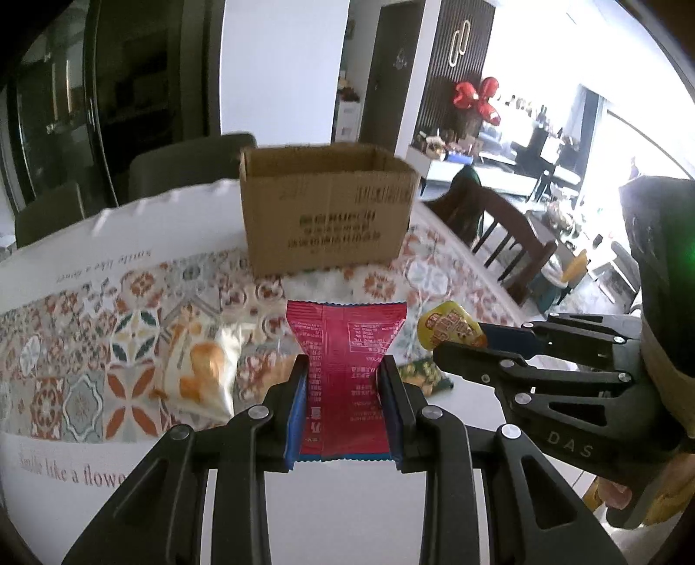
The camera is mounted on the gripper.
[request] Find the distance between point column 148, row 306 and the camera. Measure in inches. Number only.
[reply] 12.3
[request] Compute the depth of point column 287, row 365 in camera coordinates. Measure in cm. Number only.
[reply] 26.5
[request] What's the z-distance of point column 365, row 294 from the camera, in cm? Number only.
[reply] 38.0
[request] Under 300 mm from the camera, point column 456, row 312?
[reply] Yes
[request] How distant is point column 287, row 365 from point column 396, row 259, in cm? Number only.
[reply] 26.4
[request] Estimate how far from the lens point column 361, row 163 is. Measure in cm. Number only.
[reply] 42.9
